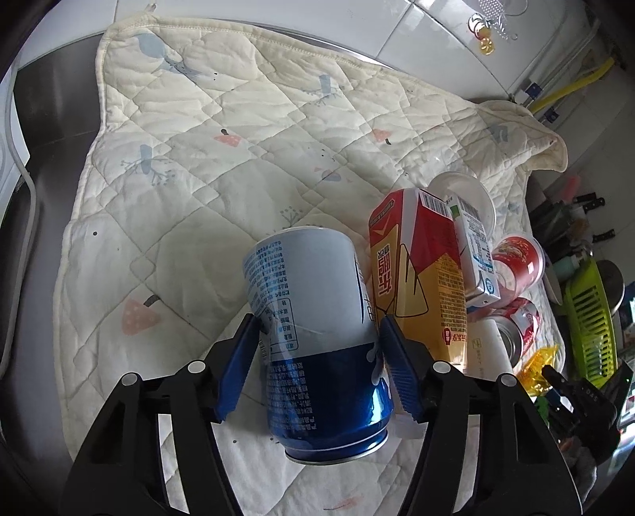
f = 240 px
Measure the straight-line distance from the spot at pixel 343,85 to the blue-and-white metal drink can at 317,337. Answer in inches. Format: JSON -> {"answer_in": 11.0}
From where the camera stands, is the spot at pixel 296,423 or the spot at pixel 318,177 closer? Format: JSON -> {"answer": "spot at pixel 296,423"}
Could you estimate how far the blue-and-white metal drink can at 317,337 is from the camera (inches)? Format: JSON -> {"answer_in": 3.8}
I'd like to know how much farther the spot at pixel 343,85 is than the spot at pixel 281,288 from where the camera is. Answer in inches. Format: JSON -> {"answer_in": 5.3}
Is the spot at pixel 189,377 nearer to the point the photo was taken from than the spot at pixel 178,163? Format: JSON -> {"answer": true}
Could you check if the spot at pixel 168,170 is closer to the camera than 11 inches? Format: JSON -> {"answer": true}
